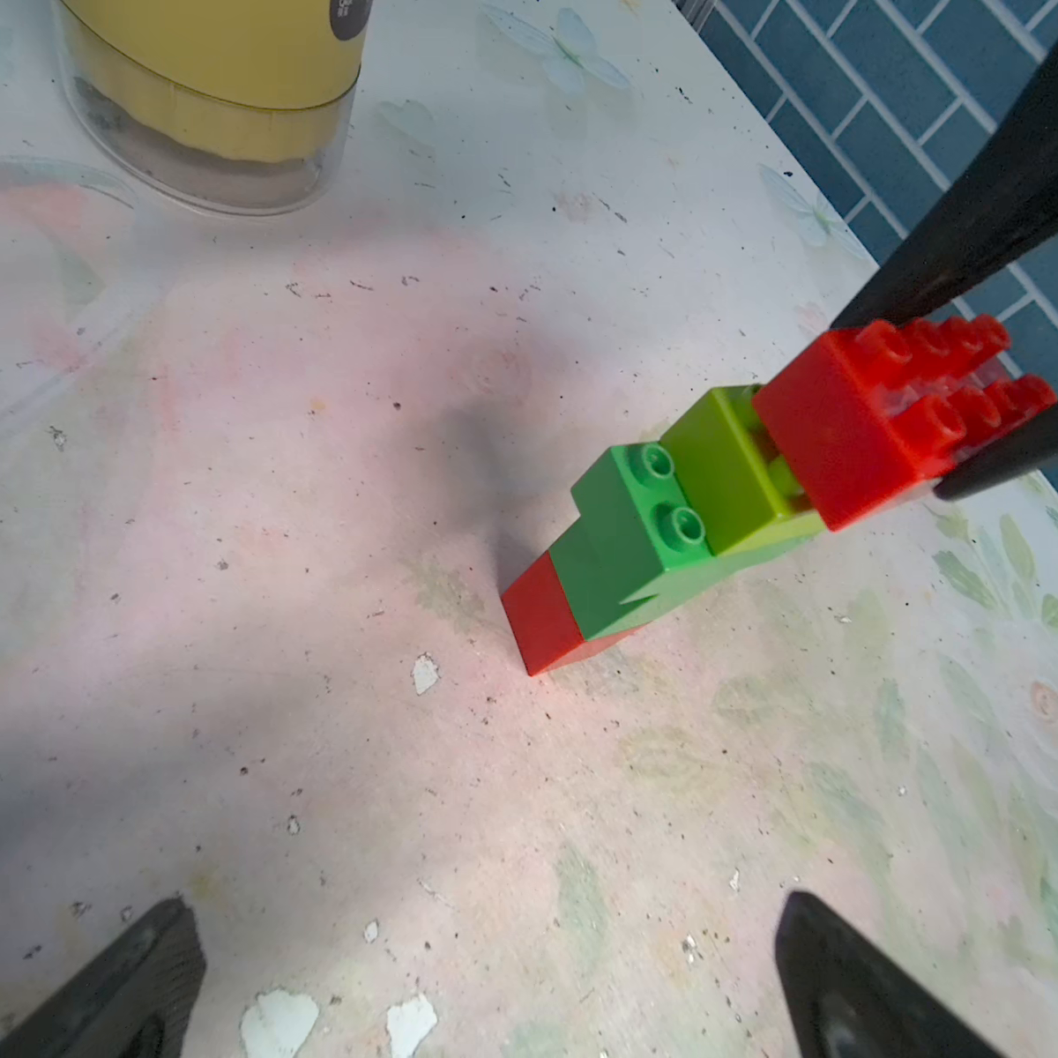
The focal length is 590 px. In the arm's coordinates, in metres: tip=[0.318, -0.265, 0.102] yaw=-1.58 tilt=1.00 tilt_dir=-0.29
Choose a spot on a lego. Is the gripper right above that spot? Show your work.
Lego: at (876, 409)
Where the gripper would land: (359, 899)
Error right in the image ≈ 0.047 m
Error up in the image ≈ 0.067 m
Image right, in the arm's axes = (cos(yaw), sin(yaw)) = (cos(-1.58), sin(-1.58)) = (-0.009, -1.000)
Image up, in the arm's axes = (-sin(yaw), cos(yaw)) = (1.000, -0.009)
Move = error right * image right + error up * image up = 0.047 * (-0.009, -1.000) + 0.067 * (1.000, -0.009) = (0.067, -0.048) m
Goal = tip + move = (0.318, -0.265) + (0.067, -0.048) = (0.385, -0.313) m
Distance to move = sqrt(0.067^2 + (-0.048)^2) = 0.082 m
Lined up (within 0.02 m)? 0.082 >= 0.02, so no
